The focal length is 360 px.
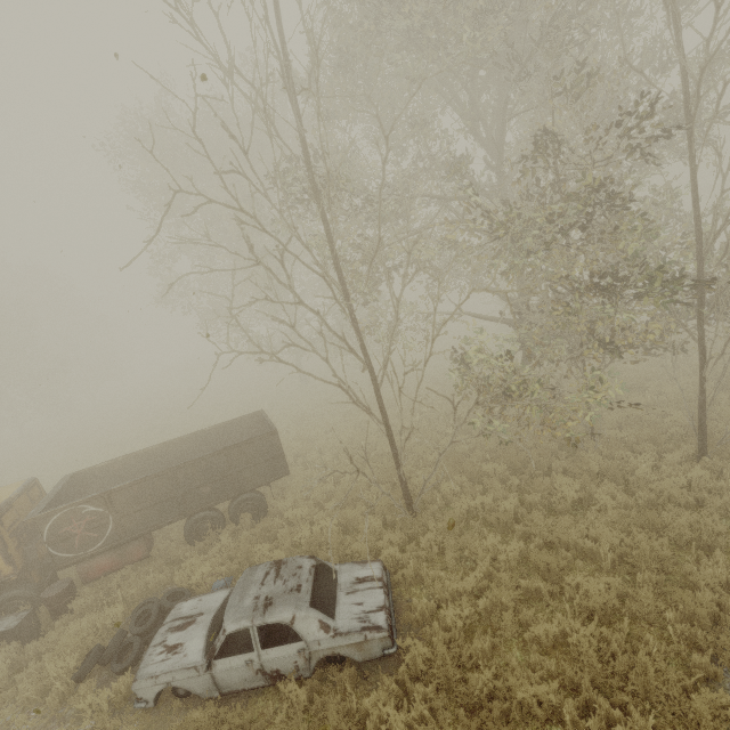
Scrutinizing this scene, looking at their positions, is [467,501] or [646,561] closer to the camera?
[646,561]

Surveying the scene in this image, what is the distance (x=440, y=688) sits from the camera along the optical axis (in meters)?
5.41

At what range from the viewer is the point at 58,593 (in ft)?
27.4

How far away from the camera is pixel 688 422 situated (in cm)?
992

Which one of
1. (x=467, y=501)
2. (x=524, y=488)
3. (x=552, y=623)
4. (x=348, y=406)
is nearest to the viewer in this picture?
(x=552, y=623)

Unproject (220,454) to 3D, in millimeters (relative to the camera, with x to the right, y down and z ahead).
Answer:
(-3956, 2455, 10008)

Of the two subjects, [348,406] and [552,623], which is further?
[348,406]

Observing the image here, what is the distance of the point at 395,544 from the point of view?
804cm

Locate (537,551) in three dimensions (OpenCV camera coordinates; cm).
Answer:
(336, 362, 709)

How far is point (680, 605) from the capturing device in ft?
17.7

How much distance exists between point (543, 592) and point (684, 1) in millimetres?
16305

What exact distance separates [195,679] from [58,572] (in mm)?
7466

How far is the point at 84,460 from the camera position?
1902 centimetres

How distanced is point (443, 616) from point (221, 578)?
4973 mm

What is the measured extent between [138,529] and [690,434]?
14.7m

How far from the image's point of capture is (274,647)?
18.9ft

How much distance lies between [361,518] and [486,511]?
3102 millimetres

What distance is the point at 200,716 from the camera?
526 centimetres

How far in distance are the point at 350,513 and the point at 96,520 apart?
20.5ft

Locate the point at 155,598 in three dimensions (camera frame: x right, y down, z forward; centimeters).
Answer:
(-483, 538, 842)

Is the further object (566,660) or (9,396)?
(9,396)

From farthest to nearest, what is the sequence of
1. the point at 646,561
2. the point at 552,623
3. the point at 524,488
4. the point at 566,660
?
the point at 524,488 → the point at 646,561 → the point at 552,623 → the point at 566,660
